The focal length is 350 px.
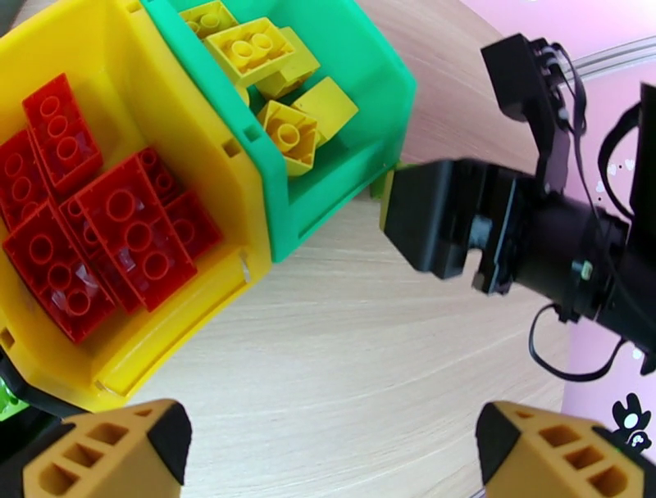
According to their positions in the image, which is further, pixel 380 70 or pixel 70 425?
pixel 380 70

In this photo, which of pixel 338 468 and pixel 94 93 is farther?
pixel 338 468

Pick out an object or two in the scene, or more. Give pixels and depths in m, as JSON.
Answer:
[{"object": "yellow bin", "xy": [239, 221], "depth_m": 0.143}]

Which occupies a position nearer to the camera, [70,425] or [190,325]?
[70,425]

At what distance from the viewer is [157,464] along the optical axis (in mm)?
65

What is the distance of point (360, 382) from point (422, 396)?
0.072 m

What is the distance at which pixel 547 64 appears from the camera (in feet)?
0.443

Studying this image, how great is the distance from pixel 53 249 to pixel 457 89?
1.304ft

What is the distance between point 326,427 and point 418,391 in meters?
0.090

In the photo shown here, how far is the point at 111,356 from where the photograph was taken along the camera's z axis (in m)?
0.120

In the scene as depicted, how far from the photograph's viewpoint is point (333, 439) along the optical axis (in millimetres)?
222

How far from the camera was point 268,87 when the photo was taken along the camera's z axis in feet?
0.652

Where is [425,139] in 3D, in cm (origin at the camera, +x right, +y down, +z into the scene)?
(8.7, -10.6, 29.8)

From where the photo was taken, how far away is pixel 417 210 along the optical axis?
0.558 feet

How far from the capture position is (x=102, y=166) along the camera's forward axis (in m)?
0.156

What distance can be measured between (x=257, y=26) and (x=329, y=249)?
5.95 inches

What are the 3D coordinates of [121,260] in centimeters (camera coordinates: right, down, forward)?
(-8.9, 0.2, 12.6)

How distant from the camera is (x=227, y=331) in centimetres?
19.3
